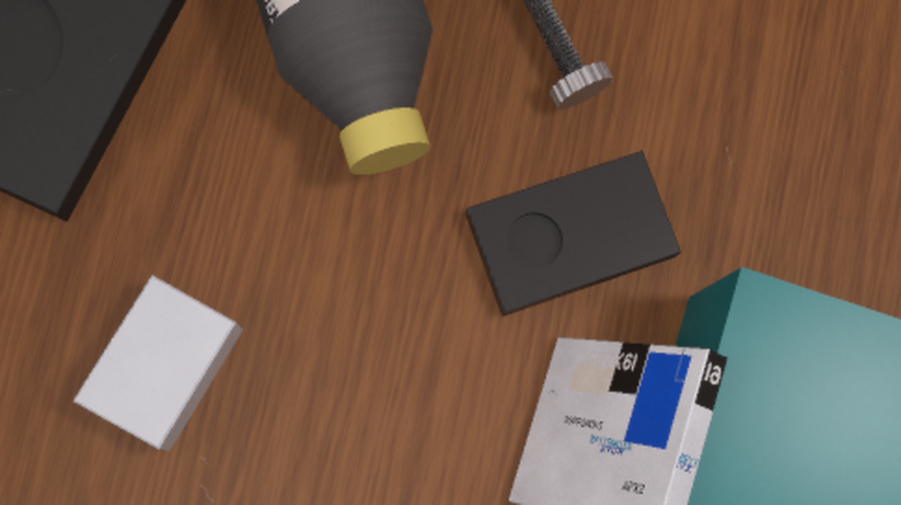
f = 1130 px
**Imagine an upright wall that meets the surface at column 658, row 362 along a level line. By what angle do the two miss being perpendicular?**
61 degrees

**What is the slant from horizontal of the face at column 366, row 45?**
31 degrees

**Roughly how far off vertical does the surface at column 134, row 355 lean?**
90 degrees

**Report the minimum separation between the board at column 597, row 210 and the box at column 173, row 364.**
3.7 inches

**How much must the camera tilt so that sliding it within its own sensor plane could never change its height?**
11 degrees

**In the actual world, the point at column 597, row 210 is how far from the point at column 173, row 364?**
6.5 inches

